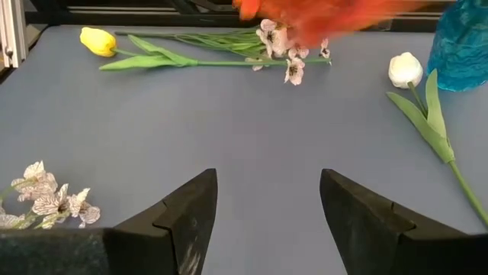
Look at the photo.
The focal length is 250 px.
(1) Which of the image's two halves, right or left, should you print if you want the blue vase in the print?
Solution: Right
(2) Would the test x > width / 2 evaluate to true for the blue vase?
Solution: Yes
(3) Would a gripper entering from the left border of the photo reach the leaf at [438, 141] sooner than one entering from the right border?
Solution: No
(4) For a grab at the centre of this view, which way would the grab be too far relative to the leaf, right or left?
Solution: Left
